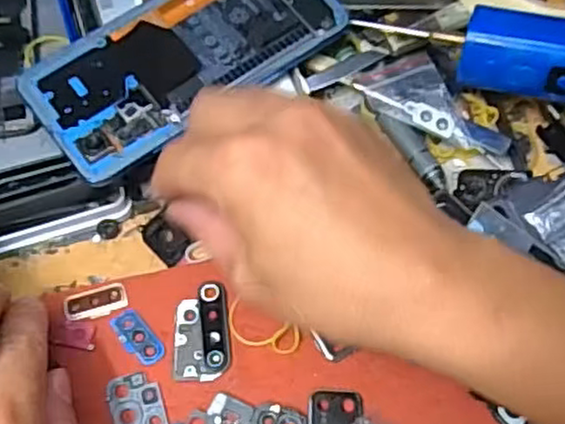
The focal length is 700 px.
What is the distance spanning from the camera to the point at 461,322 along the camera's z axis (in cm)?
23.2

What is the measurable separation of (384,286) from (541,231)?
12.7cm

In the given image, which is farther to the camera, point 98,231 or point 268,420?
point 98,231

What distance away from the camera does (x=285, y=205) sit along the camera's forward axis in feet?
0.792

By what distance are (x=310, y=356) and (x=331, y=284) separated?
9.0 centimetres

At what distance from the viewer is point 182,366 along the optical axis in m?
0.323

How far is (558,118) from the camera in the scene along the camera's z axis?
0.360m

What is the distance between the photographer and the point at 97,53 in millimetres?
351

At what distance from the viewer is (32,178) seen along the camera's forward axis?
1.144ft

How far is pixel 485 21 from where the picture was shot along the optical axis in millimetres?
340

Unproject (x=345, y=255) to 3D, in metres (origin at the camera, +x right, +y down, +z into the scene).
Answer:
(0.022, 0.016, 0.241)

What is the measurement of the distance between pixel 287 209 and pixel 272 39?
5.66 inches

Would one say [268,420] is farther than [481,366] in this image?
Yes

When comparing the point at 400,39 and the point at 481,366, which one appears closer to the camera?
the point at 481,366

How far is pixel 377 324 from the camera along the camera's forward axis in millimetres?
240

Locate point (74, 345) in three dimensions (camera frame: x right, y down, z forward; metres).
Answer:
(-0.099, 0.064, 0.329)

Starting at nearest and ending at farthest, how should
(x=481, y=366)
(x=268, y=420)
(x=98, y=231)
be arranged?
(x=481, y=366) → (x=268, y=420) → (x=98, y=231)

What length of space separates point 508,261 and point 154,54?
200 millimetres

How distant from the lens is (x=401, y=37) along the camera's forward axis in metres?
0.371

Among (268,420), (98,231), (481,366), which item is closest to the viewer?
(481,366)

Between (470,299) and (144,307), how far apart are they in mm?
169

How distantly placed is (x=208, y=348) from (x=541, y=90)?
201mm

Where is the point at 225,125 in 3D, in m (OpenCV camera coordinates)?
(-0.021, -0.031, 0.266)
